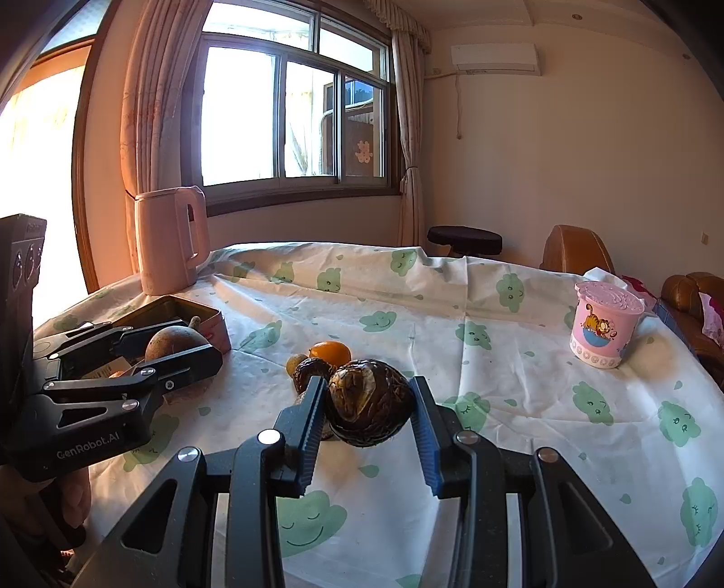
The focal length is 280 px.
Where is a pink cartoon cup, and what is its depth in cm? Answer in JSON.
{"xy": [594, 346], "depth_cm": 24.5}
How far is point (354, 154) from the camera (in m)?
1.912
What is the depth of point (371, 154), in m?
2.077
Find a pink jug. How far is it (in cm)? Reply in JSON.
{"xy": [167, 258], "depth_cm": 44.8}
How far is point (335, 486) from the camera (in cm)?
15.5
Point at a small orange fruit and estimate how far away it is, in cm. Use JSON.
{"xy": [333, 352], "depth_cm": 25.2}
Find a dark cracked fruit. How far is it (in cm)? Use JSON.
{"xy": [370, 399], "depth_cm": 9.8}
